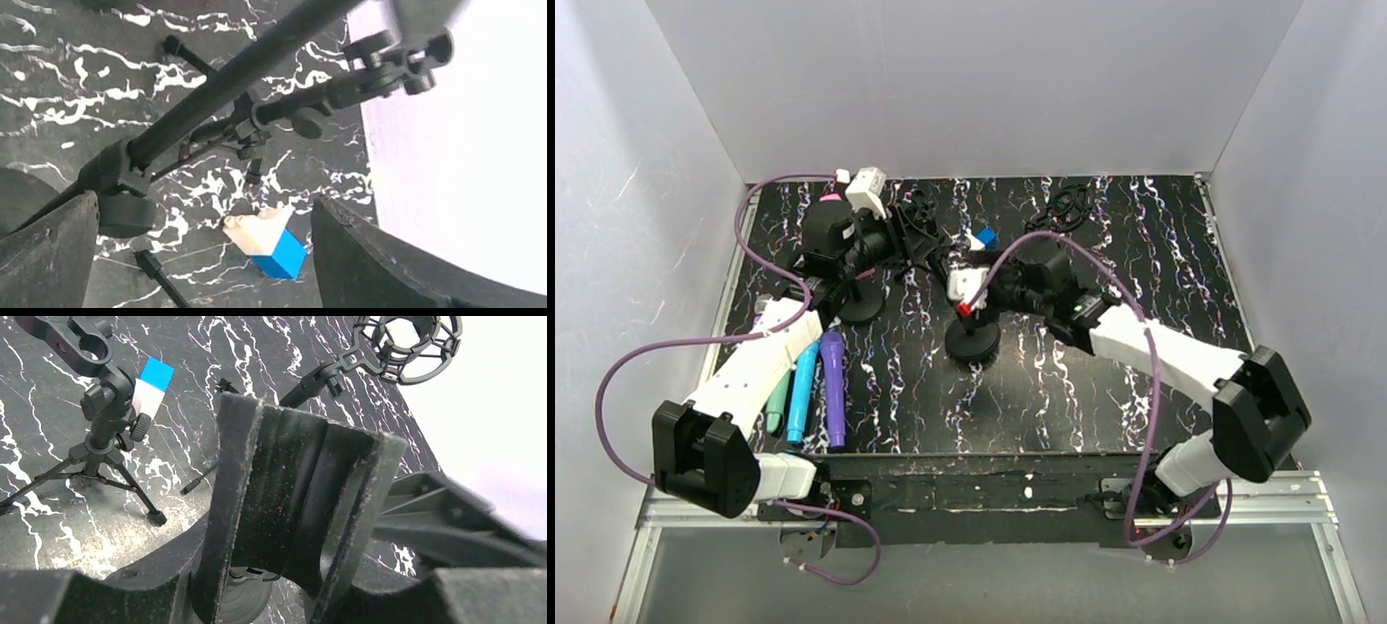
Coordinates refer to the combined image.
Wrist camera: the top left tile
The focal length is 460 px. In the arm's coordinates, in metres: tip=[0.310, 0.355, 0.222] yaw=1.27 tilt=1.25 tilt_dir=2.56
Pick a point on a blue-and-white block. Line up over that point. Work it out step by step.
Blue-and-white block: at (268, 248)
Spot straight below the gripper: (136, 217)
Error right in the picture ≈ 0.218 m
Error up in the picture ≈ 0.003 m
Picture right, in the arm's axes = (cos(yaw), sin(yaw)) = (cos(1.27), sin(1.27)) = (0.296, 0.955)
Picture up, in the arm's axes = (-sin(yaw), cos(yaw)) = (-0.955, 0.296)
Move = error right · picture right + error up · picture up = 0.218 · (0.296, 0.955) + 0.003 · (-0.955, 0.296) = (0.062, 0.209) m
New position = tip + move = (0.310, 0.355) + (0.062, 0.209) = (0.372, 0.564) m
Distance to move = √(0.062² + 0.209²) = 0.218 m
Already lined up (within 0.02 m)? 0.218 ≥ 0.02, so no
